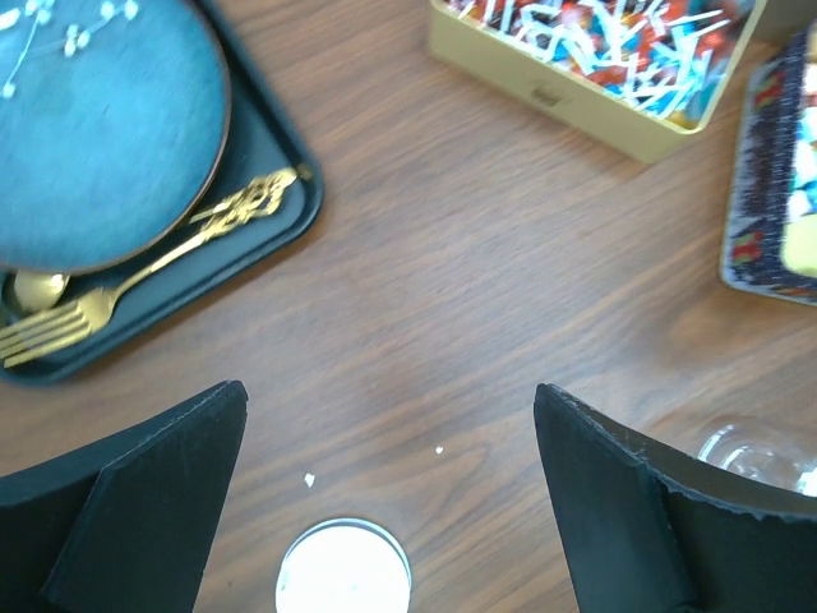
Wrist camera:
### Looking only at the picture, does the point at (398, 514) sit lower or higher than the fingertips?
lower

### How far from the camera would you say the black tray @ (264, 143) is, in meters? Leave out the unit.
0.342

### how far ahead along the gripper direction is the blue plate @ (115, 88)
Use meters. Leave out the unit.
0.254

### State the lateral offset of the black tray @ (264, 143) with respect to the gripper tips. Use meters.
left: 0.095

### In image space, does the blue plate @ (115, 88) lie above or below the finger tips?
above

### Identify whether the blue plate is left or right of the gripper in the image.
left

